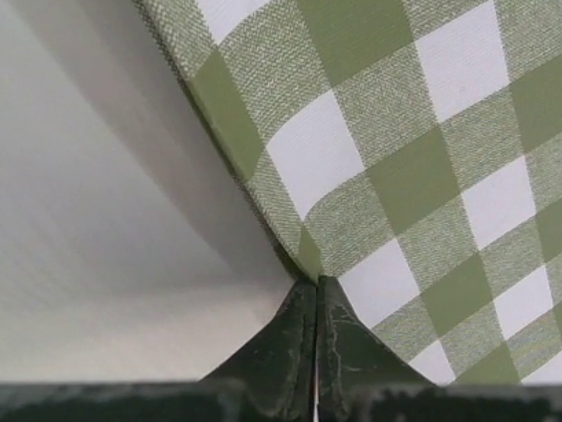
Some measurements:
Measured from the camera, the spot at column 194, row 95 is 0.117 metres away.
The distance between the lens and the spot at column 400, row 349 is 0.177 metres.
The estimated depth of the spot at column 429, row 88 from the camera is 0.137 metres.
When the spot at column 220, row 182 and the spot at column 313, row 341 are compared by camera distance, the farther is the spot at column 220, row 182.
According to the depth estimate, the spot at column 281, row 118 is 0.127 metres from the camera.
